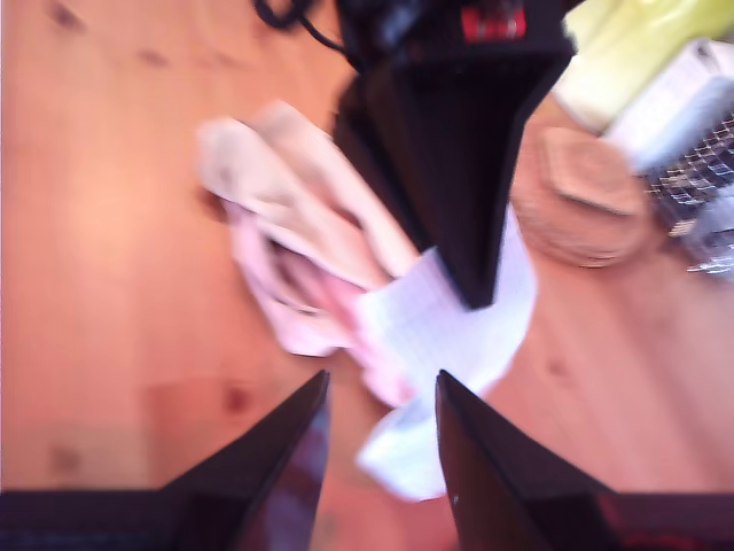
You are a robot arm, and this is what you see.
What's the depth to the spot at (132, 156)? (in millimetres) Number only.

413

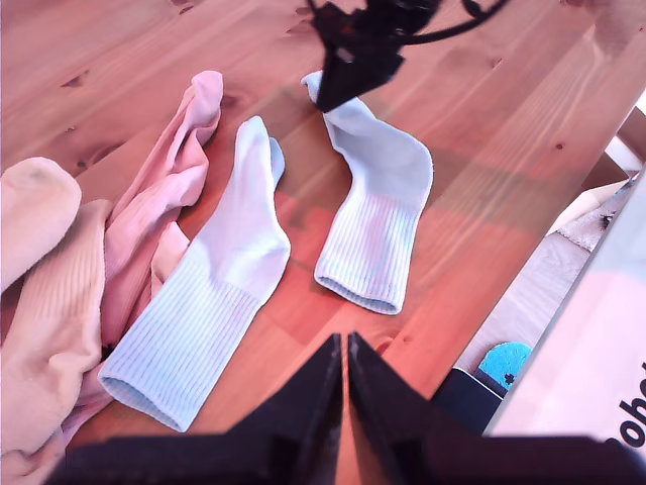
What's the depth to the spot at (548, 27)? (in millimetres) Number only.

503

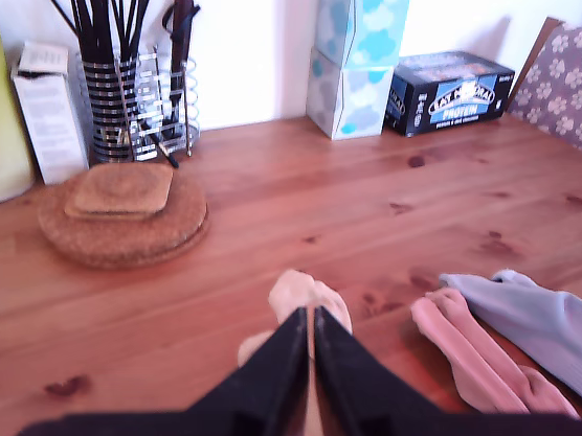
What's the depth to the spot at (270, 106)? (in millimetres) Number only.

830

